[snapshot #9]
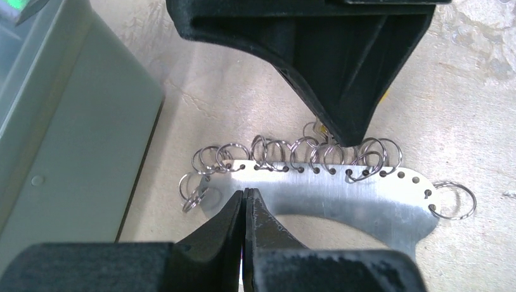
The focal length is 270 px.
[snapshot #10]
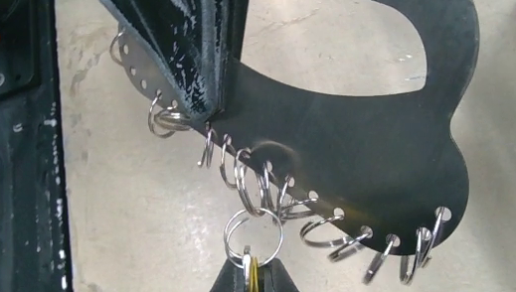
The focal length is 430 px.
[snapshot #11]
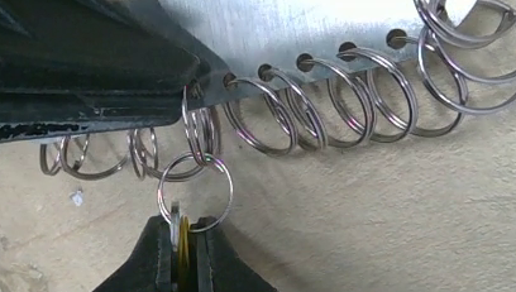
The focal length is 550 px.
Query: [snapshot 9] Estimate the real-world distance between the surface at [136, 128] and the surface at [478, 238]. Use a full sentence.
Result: The direct distance between the surface at [136, 128] and the surface at [478, 238] works out to 8.8 inches.
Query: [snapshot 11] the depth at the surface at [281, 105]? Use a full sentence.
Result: The distance between the lens and the surface at [281, 105] is 5.4 inches.
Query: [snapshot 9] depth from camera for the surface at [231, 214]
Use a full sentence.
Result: The surface at [231, 214] has a depth from the camera of 4.1 inches.
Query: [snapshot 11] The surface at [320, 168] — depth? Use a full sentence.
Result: The surface at [320, 168] is at a depth of 5.5 inches.
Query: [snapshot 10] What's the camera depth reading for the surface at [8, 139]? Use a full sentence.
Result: The estimated depth of the surface at [8, 139] from the camera is 13.9 inches.
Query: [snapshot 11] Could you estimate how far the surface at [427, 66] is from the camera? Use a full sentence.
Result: The depth of the surface at [427, 66] is 4.8 inches.
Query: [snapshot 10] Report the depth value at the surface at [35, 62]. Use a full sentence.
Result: The surface at [35, 62] lies at roughly 14.5 inches from the camera.
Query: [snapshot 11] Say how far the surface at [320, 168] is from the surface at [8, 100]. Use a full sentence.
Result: The Euclidean distance from the surface at [320, 168] to the surface at [8, 100] measures 3.0 inches.
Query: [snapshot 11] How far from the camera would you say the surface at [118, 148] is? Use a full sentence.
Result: The distance between the lens and the surface at [118, 148] is 6.7 inches.
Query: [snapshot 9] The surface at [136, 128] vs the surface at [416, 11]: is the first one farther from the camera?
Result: Yes
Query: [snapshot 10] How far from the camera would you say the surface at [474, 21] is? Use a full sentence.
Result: The distance from the camera to the surface at [474, 21] is 4.0 inches.
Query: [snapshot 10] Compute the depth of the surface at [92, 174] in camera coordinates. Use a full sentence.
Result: The estimated depth of the surface at [92, 174] from the camera is 12.7 inches.
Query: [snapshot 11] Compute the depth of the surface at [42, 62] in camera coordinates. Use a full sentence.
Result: Judging by eye, the surface at [42, 62] is 3.9 inches from the camera.
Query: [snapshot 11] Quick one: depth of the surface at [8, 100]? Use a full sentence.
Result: In camera coordinates, the surface at [8, 100] has a depth of 4.0 inches.
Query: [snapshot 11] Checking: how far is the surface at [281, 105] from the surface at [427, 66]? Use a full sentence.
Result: Measured in 3D, the distance from the surface at [281, 105] to the surface at [427, 66] is 1.4 inches.
